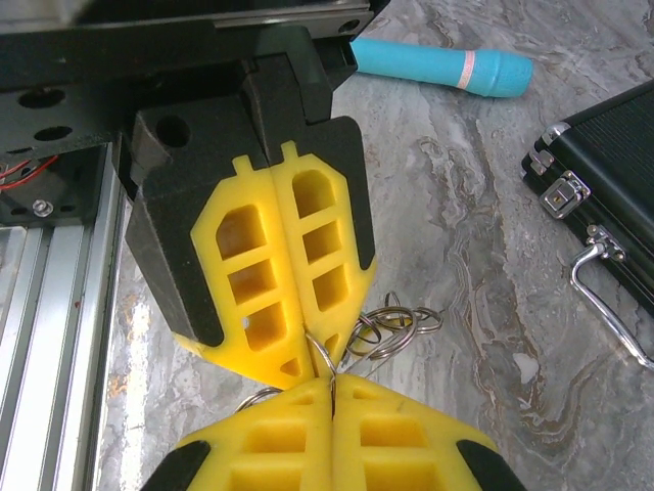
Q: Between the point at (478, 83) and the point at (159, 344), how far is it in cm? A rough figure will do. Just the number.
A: 38
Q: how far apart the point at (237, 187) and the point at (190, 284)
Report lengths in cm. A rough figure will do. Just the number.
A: 2
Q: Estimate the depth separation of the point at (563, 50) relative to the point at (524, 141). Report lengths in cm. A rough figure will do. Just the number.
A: 8
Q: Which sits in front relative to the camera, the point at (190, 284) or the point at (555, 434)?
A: point at (190, 284)
